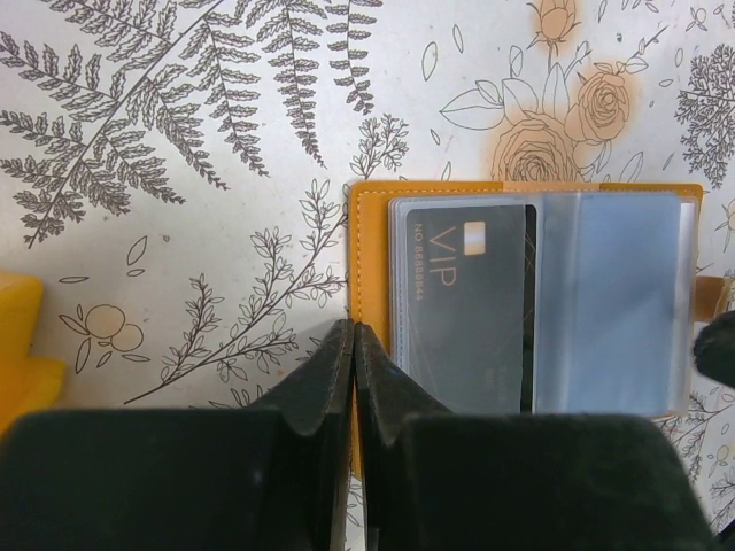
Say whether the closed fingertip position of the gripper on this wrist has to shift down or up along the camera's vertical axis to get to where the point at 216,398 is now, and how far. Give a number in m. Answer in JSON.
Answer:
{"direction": "down", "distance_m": 0.019}

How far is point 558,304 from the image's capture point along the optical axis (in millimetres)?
168

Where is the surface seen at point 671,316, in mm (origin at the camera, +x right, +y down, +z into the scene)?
(129, 15, 183)

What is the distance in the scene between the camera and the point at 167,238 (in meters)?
0.129

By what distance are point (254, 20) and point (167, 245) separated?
69 mm

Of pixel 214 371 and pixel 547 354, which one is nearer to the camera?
pixel 214 371

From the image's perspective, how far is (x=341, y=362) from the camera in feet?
0.346

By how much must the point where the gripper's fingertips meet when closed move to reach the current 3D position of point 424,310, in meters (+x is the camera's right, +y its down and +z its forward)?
(0.024, -0.008, 0.002)

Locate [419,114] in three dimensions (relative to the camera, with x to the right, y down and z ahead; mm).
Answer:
(20, -55, 149)

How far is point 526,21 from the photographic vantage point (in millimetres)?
158

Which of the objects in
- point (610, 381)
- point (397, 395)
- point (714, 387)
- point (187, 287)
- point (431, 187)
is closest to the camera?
point (397, 395)

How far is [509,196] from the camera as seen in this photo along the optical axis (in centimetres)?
15.7

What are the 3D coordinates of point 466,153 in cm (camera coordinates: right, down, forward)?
(3.8, -4.4, 15.8)

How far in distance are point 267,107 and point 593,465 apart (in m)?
0.128

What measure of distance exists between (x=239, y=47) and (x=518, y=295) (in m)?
0.122

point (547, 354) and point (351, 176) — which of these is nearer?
point (351, 176)

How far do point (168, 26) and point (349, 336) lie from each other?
0.323ft

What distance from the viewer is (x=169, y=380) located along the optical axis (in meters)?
0.135

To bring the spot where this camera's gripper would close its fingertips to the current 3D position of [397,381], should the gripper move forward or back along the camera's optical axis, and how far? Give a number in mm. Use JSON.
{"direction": "back", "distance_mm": 56}

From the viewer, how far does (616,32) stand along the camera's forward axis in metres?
0.172

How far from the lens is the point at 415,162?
152 millimetres

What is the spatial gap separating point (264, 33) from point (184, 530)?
13.4 centimetres

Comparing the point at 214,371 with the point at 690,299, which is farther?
the point at 690,299

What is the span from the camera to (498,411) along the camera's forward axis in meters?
0.167

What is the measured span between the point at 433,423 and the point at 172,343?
118mm

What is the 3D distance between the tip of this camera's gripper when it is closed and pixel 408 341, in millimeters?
19

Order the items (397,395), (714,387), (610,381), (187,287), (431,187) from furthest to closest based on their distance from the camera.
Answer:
(714,387), (610,381), (431,187), (187,287), (397,395)
